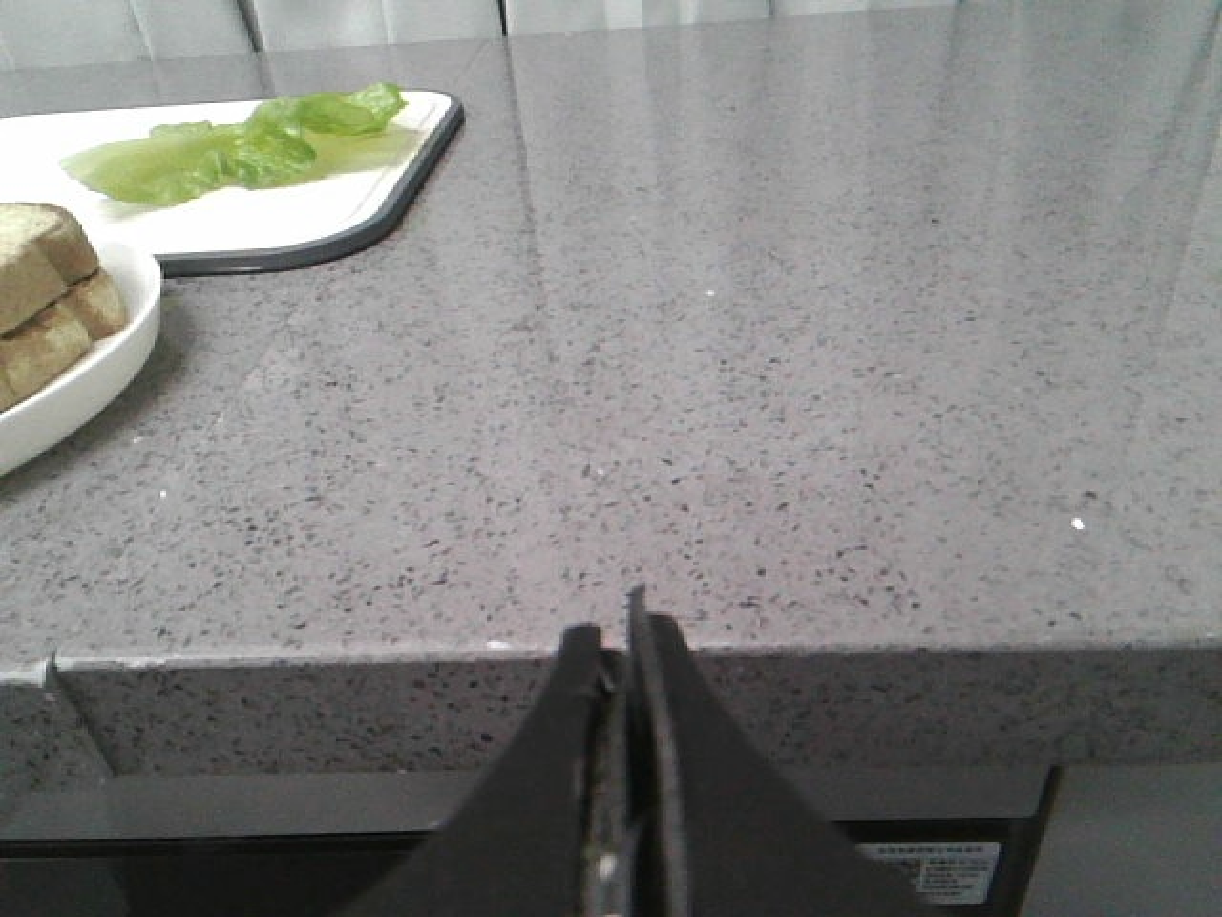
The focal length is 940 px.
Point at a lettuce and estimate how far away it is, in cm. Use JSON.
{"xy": [176, 163], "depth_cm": 43.1}
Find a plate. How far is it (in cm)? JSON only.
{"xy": [90, 383], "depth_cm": 27.0}
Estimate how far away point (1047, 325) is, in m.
0.291
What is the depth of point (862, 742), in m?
0.199
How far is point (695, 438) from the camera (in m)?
0.254
